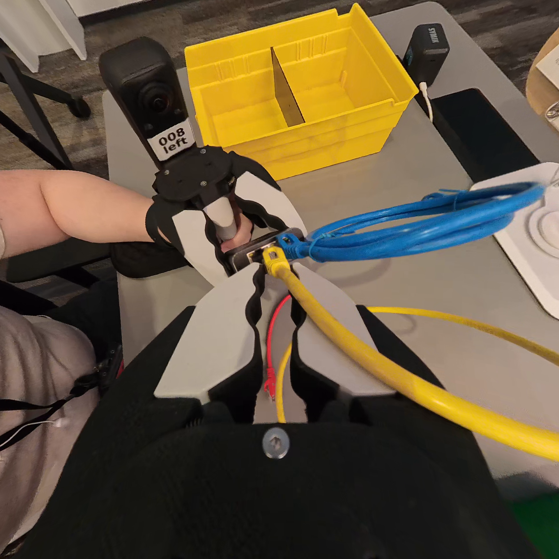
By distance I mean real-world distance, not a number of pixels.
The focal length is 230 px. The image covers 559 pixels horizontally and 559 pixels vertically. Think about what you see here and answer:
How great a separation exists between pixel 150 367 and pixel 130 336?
31.3 cm

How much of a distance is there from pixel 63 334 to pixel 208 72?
0.510 metres

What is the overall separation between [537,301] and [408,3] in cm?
257.3

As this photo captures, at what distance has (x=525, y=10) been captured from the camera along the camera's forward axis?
1624 millimetres

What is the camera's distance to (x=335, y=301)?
9.8 centimetres

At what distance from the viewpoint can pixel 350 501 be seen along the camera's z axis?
1.66 inches

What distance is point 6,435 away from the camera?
0.268 metres

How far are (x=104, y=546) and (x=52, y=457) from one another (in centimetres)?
45.1

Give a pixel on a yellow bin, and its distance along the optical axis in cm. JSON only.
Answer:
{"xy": [302, 145], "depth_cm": 33.2}

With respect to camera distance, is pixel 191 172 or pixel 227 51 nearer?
pixel 191 172

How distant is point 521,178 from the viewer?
1.200ft

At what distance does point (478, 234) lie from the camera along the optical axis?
82 mm

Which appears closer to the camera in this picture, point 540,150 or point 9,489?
point 9,489

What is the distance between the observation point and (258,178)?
0.680ft

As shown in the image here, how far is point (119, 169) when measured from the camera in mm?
424

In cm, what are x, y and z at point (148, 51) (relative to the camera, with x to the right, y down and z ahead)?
(-8.2, -14.3, 14.7)

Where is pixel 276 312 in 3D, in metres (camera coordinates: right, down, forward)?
(-0.004, 0.045, 0.319)

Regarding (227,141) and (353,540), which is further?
(227,141)
